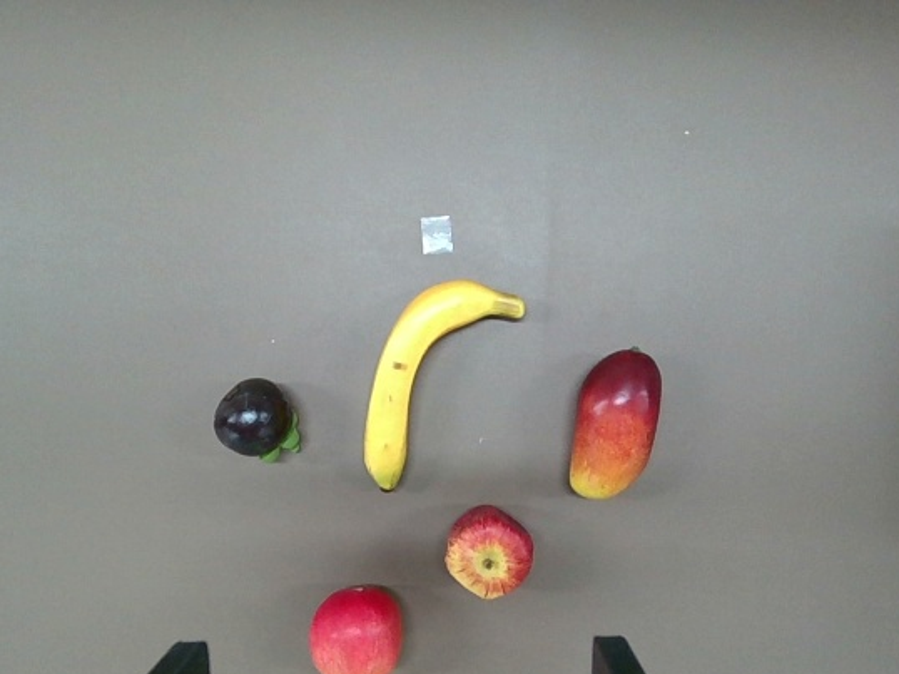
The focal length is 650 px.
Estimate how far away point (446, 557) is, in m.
0.505
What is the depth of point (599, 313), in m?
0.531
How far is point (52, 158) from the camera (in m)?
0.534
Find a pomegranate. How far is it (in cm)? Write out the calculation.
Position in the image: (358, 636)
Opposite edges: (309, 638), (403, 638)
Apparent size = 403 - 309 = 94 px
True size ≈ 7.5 cm
Distance = focal length * true size / apparent size = 650 * 7.5 / 94 = 51.9 cm
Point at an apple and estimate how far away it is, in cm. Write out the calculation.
Position in the image: (490, 552)
Opposite edges: (457, 520), (520, 584)
Apparent size = sqrt((520 - 457)^2 + (584 - 520)^2) = 90 px
True size ≈ 6.9 cm
Distance = focal length * true size / apparent size = 650 * 6.9 / 90 = 49.8 cm
